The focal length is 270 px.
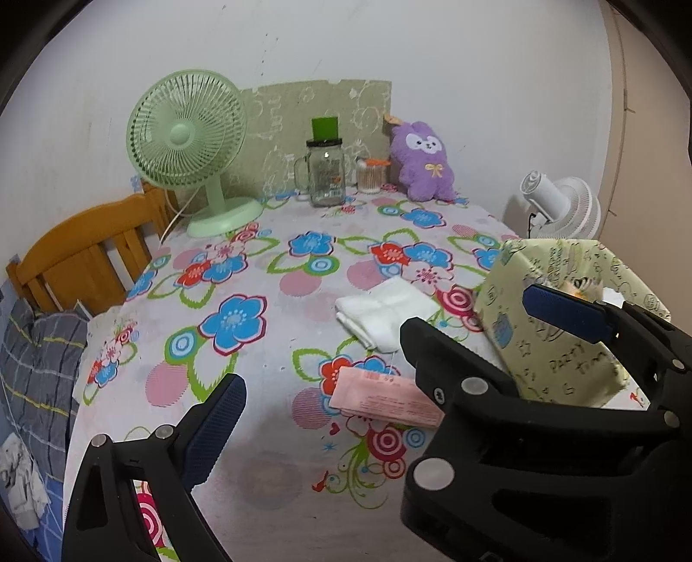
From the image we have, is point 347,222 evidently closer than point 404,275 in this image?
No

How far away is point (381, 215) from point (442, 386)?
448 mm

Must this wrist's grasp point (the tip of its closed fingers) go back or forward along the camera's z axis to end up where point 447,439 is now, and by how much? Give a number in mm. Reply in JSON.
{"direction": "back", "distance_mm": 79}

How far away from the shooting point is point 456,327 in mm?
262

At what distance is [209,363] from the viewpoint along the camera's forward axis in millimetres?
235

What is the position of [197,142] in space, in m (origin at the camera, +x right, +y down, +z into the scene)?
(-0.234, -0.247, 0.309)

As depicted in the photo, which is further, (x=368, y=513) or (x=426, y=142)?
(x=426, y=142)

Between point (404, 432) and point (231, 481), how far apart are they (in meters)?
0.138

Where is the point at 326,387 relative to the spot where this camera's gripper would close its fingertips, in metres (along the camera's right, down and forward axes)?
(-0.018, 0.037, 0.086)

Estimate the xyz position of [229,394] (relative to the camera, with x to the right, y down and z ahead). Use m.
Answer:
(-0.047, 0.036, 0.092)

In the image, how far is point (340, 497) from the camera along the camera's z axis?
0.146 metres

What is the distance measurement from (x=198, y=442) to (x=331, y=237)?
0.376 m

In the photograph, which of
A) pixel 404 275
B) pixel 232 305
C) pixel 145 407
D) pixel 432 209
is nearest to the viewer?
pixel 145 407

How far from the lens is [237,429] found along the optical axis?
0.605 feet

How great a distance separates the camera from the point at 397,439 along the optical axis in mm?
179

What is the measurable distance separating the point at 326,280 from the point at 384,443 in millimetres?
208

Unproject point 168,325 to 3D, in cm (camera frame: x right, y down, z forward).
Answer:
(-22.3, 2.8, 27.4)

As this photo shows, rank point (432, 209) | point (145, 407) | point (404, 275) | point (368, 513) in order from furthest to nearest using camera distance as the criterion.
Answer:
point (432, 209) > point (404, 275) > point (145, 407) > point (368, 513)

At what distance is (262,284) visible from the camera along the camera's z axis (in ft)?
1.077

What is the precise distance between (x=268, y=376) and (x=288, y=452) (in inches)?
2.94

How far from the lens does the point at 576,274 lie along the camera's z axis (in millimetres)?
240

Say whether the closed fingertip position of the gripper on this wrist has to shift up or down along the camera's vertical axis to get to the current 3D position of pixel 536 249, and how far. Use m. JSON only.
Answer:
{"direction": "up", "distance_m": 0.086}

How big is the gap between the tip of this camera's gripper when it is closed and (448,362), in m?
0.064

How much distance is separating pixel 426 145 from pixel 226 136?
1.370 feet

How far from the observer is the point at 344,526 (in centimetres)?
13.0

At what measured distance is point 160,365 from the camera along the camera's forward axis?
22.9cm

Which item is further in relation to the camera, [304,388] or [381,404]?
[304,388]
